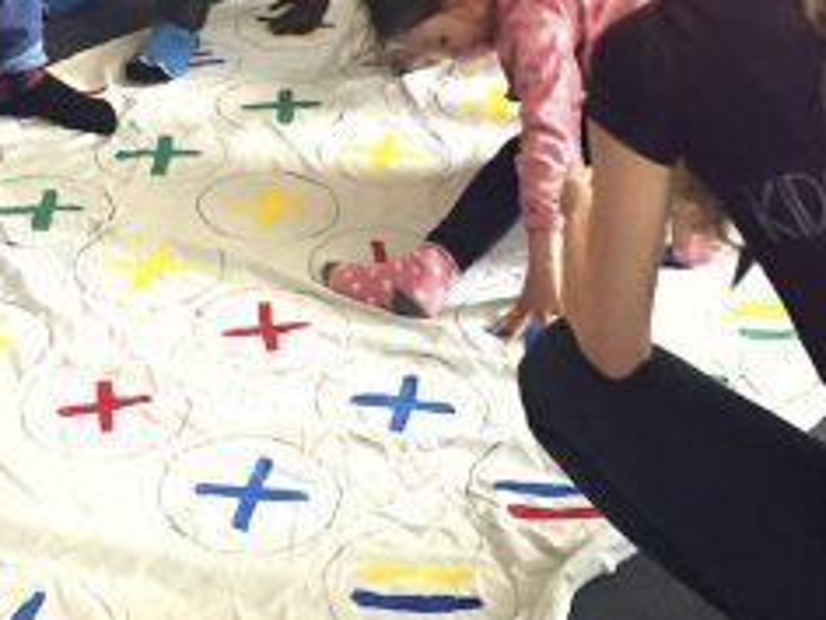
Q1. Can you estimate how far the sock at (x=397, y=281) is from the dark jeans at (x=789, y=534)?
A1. The distance is about 80 centimetres.

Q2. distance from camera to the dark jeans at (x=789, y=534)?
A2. It's about 242 centimetres away.

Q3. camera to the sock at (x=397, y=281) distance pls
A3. Estimated at 314 centimetres.

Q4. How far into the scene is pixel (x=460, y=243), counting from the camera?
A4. Somewhere near 319 centimetres.

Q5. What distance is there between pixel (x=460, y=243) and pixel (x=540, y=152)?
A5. Roughly 17 centimetres.

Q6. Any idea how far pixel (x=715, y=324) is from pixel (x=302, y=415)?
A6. Just about 53 centimetres.

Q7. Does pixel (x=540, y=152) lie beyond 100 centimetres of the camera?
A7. Yes.

